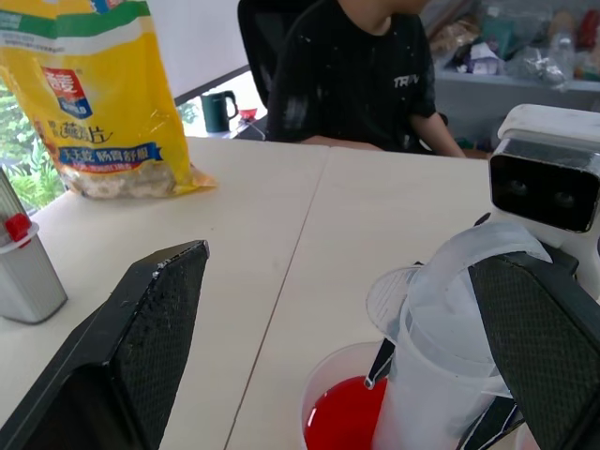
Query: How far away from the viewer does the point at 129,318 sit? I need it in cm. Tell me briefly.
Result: It's roughly 6.2 cm from the lens.
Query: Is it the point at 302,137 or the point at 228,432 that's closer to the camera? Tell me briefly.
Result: The point at 228,432, I think.
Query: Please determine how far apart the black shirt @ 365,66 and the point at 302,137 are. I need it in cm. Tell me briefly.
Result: Somewhere around 22.3 cm.
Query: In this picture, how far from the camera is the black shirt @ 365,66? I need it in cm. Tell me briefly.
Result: 86.3 cm or so.
